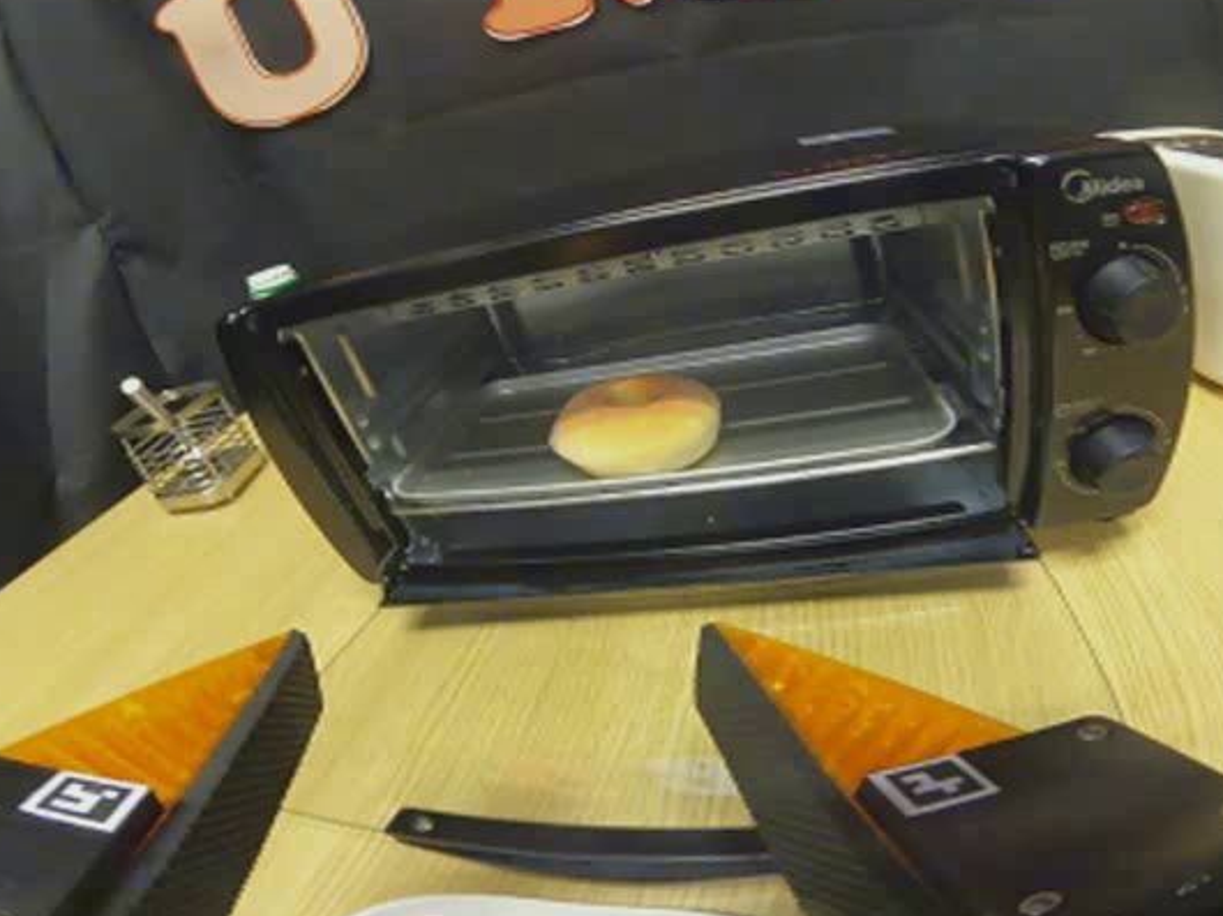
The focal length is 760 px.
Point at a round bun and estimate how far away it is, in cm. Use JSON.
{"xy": [635, 423], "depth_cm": 30.1}
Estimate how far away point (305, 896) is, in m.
0.206
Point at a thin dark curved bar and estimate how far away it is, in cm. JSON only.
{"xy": [584, 845], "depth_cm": 18.3}
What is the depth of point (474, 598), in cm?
32.6
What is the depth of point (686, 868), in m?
0.168
